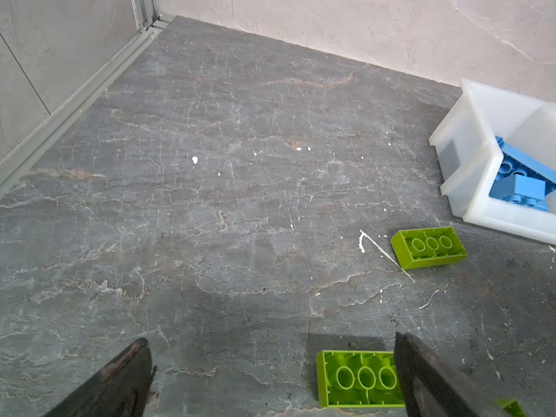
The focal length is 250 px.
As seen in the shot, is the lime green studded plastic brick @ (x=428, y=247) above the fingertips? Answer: Yes.
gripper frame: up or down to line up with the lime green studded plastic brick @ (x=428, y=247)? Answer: Move down.
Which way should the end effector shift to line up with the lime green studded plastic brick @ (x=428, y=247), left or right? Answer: Confirmed: right.
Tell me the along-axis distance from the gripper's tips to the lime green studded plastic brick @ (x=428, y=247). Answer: About 5.7 in, forward only.
